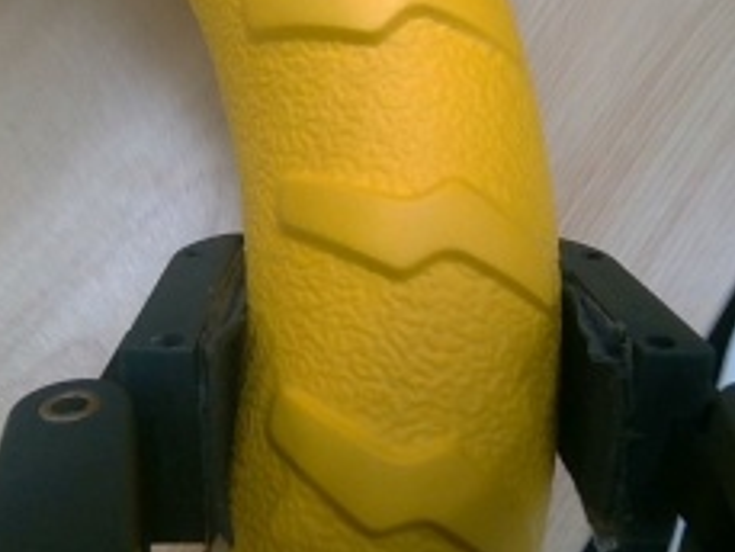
In camera coordinates, the surface at (370, 499) has a depth of 8 centimetres.
The distance between the lens and the surface at (239, 511) is 8 centimetres.
The image puts the surface at (325, 412) at a depth of 8 centimetres.
The actual distance between the surface at (483, 46) and the surface at (325, 412) is close to 5 centimetres.
Judging by eye, the surface at (483, 46) is 9 centimetres from the camera.
Relative to the camera, the surface at (165, 434) sits at a depth of 8 centimetres.
